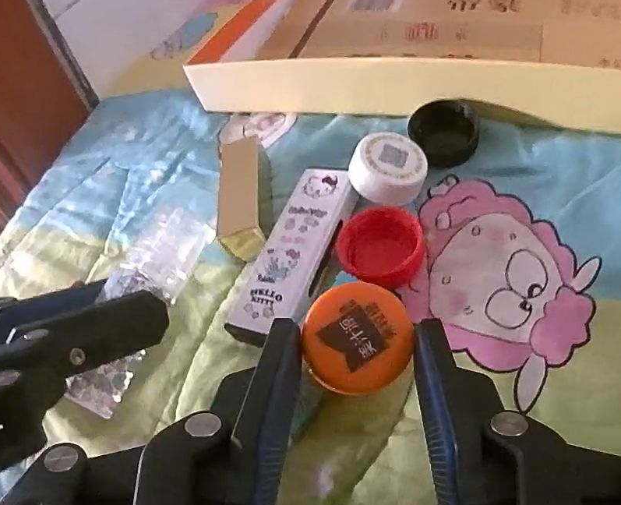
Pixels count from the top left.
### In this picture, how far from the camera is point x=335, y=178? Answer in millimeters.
About 191 millimeters from the camera.

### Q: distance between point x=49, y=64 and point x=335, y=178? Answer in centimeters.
approx 24.8 centimeters

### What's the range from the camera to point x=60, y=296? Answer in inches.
Point x=60, y=296 sits about 6.0 inches away.

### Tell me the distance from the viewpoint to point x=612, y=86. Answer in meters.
Its depth is about 0.157 meters.

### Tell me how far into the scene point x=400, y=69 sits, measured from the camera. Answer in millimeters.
Around 195 millimeters.

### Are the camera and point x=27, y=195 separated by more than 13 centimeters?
Yes.

